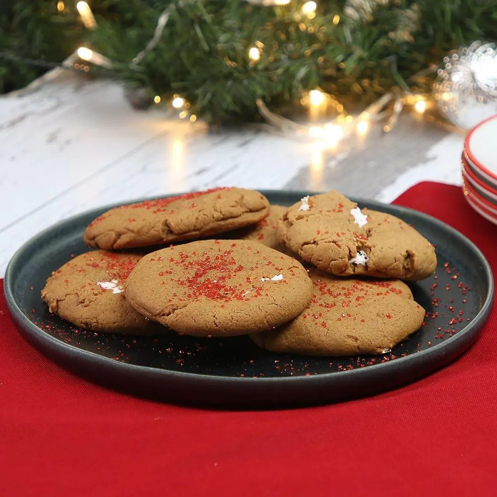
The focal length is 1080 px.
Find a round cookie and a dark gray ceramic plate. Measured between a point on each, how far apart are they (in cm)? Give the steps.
Round cookie: pixel (218, 288), depth ≈ 49.1 cm
Dark gray ceramic plate: pixel (237, 355), depth ≈ 49.3 cm
Difference in the image plane ≈ 3.2 cm
Depth difference = 49.3 − 49.1 = 0.2 cm
Total distance = √(difference in the image plane² + depth difference²) = √(3.2² + 0.2²) = 3.2 cm
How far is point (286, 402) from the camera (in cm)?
46.5
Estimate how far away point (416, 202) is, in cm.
64.3
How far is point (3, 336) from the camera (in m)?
0.523
